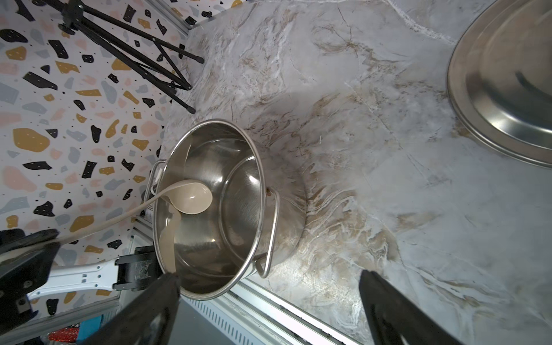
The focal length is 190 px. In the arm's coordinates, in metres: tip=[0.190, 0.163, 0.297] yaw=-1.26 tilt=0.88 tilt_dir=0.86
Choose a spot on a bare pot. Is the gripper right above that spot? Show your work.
Bare pot: pixel (239, 179)
Where the gripper would land: (363, 242)
Offset right in the image ≈ -0.273 m
Offset up in the image ≈ 0.132 m
Image right, in the arm's axes = (cos(yaw), sin(yaw)) = (cos(-1.26), sin(-1.26)) = (0.306, -0.952)
Image up, in the arm's axes = (-sin(yaw), cos(yaw)) = (0.952, 0.306)
Move = offset right × image right + offset up × image up = -0.273 × (0.306, -0.952) + 0.132 × (0.952, 0.306) = (0.042, 0.300) m
Goal = tip + move = (0.190, 0.163) + (0.042, 0.300) = (0.232, 0.463) m
Distance to move = √(0.042² + 0.300²) = 0.303 m
Lined up (within 0.02 m)? 0.303 ≥ 0.02, so no
